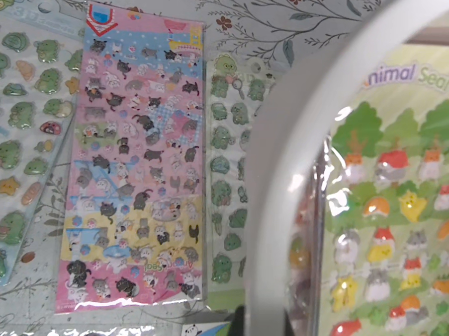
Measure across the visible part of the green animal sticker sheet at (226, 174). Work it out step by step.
Physical size ≈ 18.7 cm
Opposite edges: (206, 290), (247, 58)
Apparent size = √((247 - 206)² + (290 - 58)²) = 236 px
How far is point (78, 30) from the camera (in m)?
0.271
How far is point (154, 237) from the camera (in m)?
0.245
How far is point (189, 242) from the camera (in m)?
0.252
